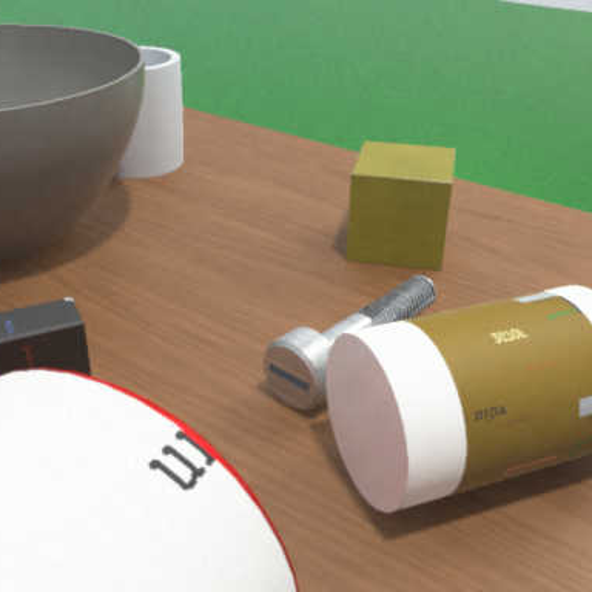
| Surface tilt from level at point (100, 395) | 8° |
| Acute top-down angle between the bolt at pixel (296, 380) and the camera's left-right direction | 49° |
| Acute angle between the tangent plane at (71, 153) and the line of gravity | 17° |
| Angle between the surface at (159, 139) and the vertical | 2° |
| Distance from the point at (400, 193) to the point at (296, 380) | 10cm |
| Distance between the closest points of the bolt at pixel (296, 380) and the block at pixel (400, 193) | 3cm |
